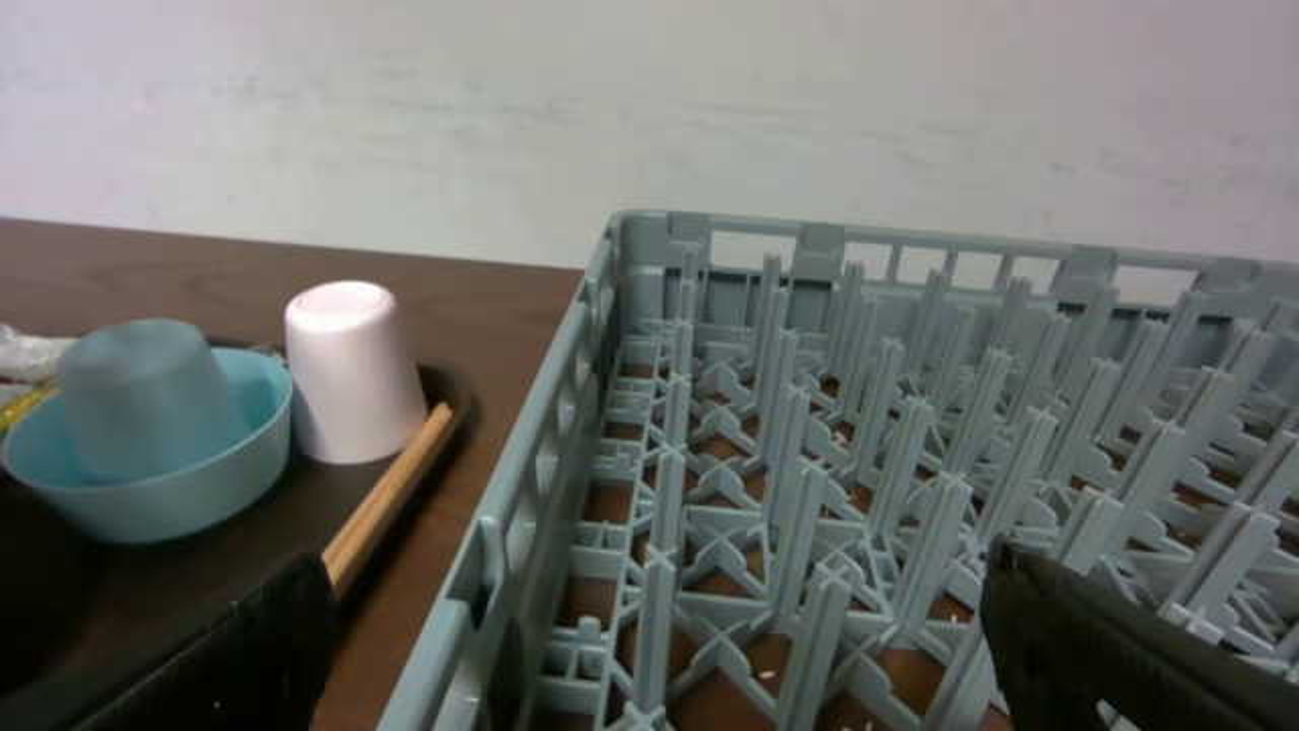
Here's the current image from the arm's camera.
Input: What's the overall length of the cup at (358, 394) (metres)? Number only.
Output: 0.099
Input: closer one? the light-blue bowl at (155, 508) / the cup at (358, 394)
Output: light-blue bowl
